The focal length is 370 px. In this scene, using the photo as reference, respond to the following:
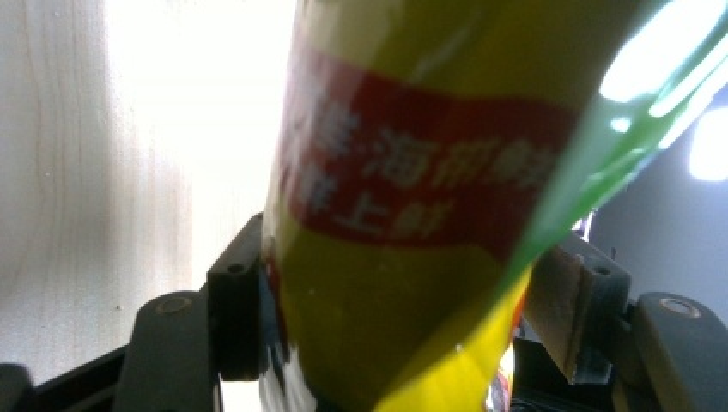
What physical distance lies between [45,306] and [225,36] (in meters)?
0.140

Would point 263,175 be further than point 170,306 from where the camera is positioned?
Yes

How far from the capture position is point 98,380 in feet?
0.208

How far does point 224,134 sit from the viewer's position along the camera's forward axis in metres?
0.198

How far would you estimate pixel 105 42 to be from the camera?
13.3 cm

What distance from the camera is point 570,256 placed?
80mm

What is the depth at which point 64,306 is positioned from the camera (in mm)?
135

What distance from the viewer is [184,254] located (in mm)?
185

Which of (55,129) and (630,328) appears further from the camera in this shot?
(55,129)

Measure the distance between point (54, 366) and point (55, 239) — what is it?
0.156 ft

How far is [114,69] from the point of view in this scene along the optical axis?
13.8 centimetres

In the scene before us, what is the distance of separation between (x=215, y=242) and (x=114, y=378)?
0.143 m

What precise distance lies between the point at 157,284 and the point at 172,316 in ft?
0.412

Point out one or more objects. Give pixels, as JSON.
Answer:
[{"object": "red band", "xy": [411, 172]}]

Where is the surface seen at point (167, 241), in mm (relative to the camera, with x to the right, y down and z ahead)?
(-91, 17, 174)

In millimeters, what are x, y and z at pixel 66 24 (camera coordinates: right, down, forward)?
(-97, -59, 122)

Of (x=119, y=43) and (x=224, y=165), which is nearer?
(x=119, y=43)

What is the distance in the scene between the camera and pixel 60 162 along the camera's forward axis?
0.126 m
